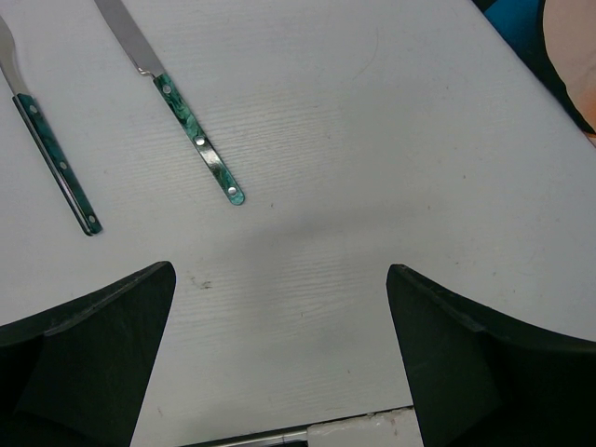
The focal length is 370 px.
[request] How far left or right should I steer the arm to line up with the dark teal handle at (169, 90)?
[reply] 9.1 cm left
[request] I need to line up with the knife at (216, 165). How far sideways?
[reply] 5.6 cm left
[request] How far away from the viewer does the knife at (216, 165) sit?
[reply] ~28.4 cm
[request] Robot self-check: advance 40 cm in gripper direction; still short of the dark teal handle at (169, 90)?
[reply] nope
